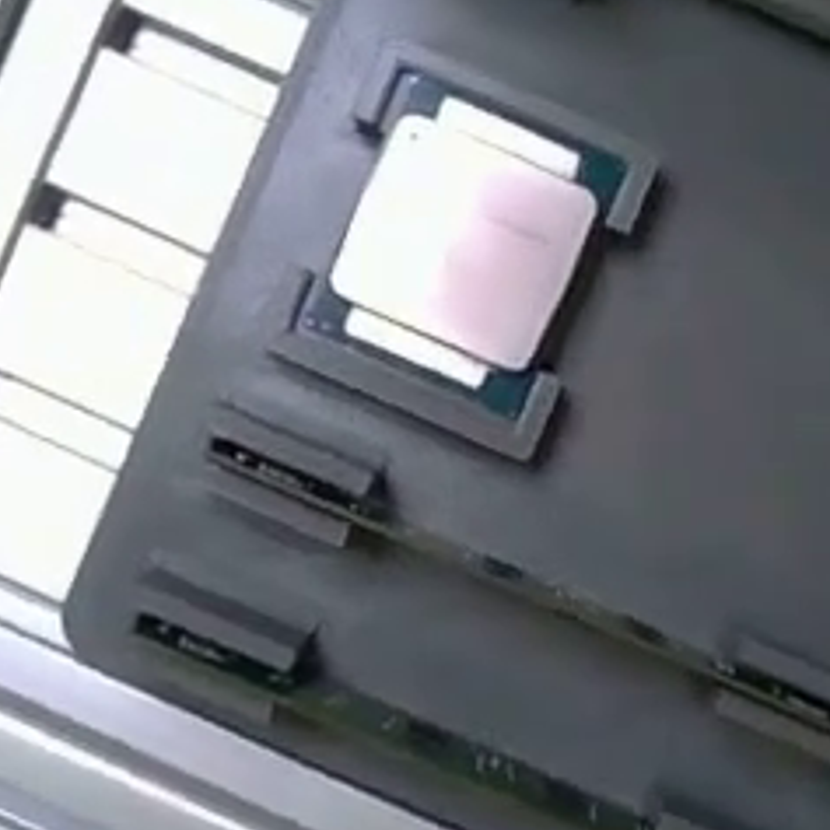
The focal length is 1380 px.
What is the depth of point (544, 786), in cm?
27.3
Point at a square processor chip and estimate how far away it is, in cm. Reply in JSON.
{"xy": [467, 243], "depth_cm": 26.2}
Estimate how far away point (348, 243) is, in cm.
26.3
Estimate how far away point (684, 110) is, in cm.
27.3
